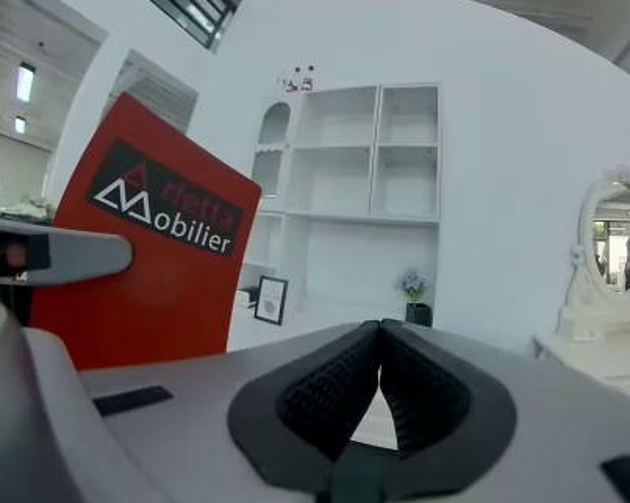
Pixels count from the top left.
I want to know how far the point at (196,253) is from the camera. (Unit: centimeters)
Roughly 21.8 cm.
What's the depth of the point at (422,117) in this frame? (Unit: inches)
Roughly 40.2 in.
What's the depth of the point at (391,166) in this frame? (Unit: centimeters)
Roughly 111.3 cm.
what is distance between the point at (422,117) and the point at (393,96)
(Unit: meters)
Roughly 0.225 m.
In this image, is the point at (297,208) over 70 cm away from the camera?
Yes.
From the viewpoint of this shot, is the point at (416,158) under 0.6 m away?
No.
